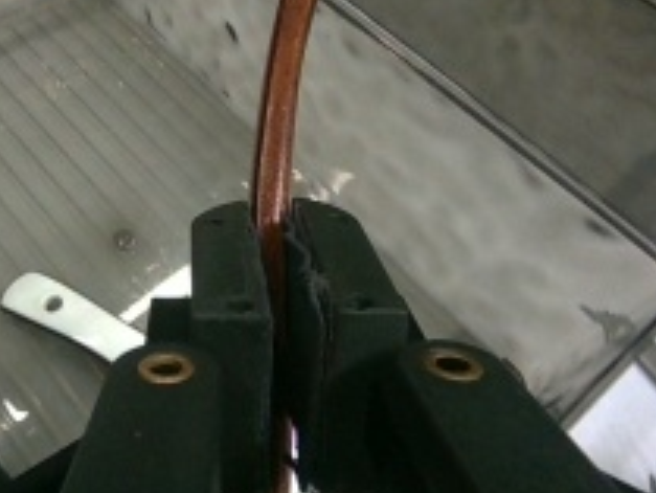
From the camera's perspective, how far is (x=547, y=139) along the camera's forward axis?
0.968ft

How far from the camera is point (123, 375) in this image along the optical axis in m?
0.069

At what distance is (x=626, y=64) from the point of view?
25.6 cm

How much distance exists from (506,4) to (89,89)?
0.541ft

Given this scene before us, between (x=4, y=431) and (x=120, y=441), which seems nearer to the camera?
(x=120, y=441)

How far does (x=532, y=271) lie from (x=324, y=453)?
0.486 feet

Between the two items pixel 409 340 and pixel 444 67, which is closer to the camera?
pixel 409 340

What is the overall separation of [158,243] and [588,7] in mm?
170

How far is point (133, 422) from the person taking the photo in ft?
0.203

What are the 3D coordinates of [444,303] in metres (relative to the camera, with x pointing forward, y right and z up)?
(0.250, 0.039, -0.020)

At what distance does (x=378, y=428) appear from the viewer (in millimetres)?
79

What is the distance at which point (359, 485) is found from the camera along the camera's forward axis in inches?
3.29

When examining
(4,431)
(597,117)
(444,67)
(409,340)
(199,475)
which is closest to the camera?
(199,475)

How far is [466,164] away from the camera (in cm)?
21.1

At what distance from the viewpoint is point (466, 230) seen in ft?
0.742

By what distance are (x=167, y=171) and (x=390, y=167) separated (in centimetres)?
8.3

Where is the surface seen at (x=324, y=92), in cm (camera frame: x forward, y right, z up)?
(23.5, -0.2, 5.2)

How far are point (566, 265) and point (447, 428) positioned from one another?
15.0cm

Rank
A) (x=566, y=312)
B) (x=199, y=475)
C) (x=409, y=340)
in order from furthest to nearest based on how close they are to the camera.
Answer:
(x=566, y=312)
(x=409, y=340)
(x=199, y=475)

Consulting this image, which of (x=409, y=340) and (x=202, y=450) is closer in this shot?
(x=202, y=450)

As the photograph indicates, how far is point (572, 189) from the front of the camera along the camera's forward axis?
191mm

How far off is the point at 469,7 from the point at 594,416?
0.159 m

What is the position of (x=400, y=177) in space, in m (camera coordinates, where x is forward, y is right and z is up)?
(0.234, 0.023, 0.023)
